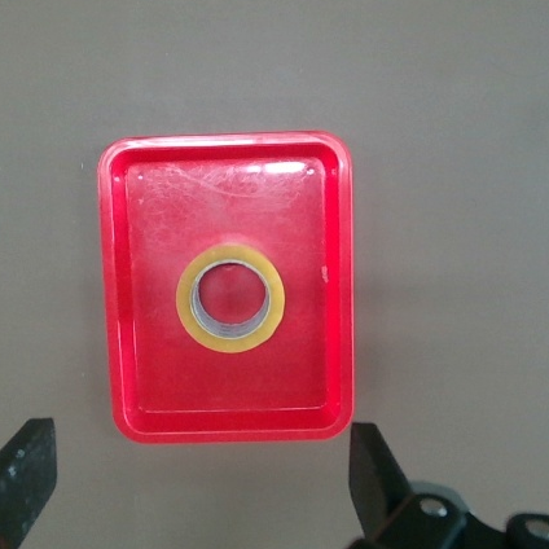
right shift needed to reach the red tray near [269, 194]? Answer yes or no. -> Yes
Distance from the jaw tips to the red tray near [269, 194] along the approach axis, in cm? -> 40.1
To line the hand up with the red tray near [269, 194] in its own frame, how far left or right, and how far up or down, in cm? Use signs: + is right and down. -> [4.7, -7.7]
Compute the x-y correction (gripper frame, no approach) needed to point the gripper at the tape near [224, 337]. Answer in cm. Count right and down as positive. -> [-0.2, 7.0]
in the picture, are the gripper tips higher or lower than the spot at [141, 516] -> Higher
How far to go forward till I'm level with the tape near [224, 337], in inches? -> 13.9
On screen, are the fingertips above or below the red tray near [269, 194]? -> Below
